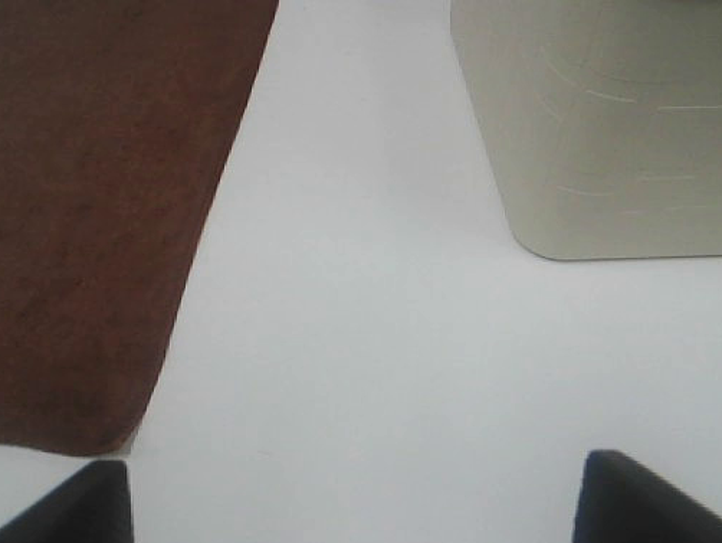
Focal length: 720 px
Q: Q: in the tool frame, how should the end effector translate to align with the beige bin at (637, 130)?
(a) 15.6cm right / 3.0cm up (b) 15.6cm right / 3.0cm down (c) 15.6cm left / 3.0cm up (d) 15.6cm left / 3.0cm down
A: a
Q: Along the approach direction, how far must the gripper still advance to reach the beige bin at (637, 130)?
(a) 15.7cm (b) 28.3cm
A: b
